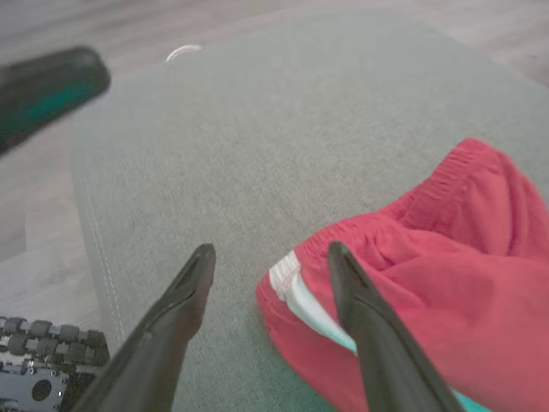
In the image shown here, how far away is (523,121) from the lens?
0.845 feet

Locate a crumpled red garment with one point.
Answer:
[473,275]

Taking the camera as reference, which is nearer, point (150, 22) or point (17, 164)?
point (17, 164)

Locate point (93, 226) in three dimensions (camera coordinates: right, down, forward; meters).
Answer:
(-0.153, 0.017, 0.233)

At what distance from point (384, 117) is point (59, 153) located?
0.950 meters

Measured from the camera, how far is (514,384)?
0.081m

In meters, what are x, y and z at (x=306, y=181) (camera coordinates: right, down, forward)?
(0.025, -0.019, 0.225)

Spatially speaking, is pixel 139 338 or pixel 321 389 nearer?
pixel 139 338

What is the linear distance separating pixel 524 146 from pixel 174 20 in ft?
4.855

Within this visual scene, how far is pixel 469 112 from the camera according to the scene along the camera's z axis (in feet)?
0.872

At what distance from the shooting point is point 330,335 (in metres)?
0.117

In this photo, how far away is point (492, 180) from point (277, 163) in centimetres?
14.5

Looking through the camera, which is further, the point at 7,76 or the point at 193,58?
the point at 193,58

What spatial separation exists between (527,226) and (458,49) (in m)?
0.306

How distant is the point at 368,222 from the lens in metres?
0.149

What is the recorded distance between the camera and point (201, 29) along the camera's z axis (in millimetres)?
1246

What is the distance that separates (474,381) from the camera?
84 millimetres

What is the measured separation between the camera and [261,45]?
376mm

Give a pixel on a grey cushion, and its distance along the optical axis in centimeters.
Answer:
[254,131], 26.6 centimeters
